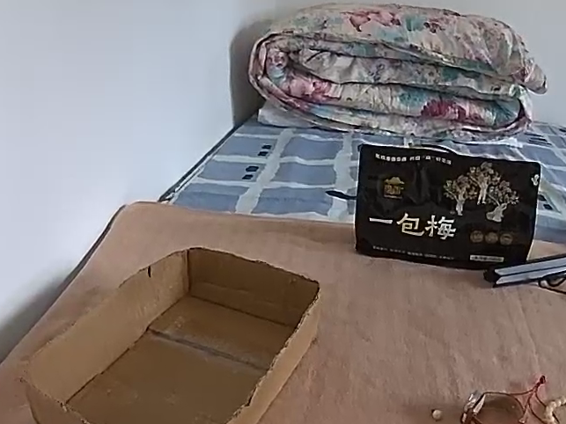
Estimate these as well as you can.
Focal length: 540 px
Measuring x from the photo's centre, increasing to the left, is the black snack bag @ (426, 203)'s horizontal error negative or positive? negative
Suppose a camera move to centre the black snack bag @ (426, 203) is too large. Which side of centre will the black snack bag @ (426, 203) end up on, right or left? left
